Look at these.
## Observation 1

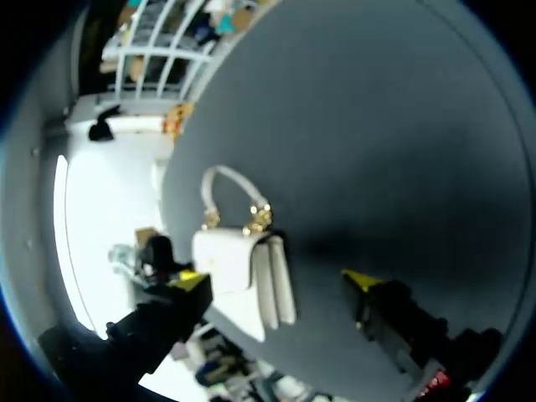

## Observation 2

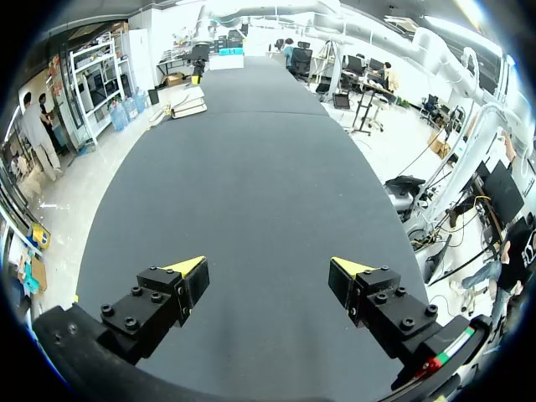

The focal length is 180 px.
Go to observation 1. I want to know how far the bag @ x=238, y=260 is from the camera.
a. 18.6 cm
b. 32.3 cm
a

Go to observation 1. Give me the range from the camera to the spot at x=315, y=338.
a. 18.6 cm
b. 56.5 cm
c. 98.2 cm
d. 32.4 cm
a

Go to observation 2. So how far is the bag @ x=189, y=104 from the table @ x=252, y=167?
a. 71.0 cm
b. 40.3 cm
b

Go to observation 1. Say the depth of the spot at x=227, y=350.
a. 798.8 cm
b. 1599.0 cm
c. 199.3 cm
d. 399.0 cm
c

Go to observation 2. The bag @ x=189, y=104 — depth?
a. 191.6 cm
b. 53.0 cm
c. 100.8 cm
b

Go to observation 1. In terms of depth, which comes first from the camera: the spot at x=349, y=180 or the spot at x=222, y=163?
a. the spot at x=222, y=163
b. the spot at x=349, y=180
b

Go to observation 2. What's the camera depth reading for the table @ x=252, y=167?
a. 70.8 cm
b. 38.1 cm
b

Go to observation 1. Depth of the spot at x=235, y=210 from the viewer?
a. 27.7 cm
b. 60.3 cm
a

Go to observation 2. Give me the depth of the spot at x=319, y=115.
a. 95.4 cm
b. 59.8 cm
b

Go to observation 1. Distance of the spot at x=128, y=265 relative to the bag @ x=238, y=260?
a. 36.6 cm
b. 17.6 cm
a

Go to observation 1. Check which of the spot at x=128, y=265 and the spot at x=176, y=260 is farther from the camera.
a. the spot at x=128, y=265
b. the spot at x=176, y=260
b

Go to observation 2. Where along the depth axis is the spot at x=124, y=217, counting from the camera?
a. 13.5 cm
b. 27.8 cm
b

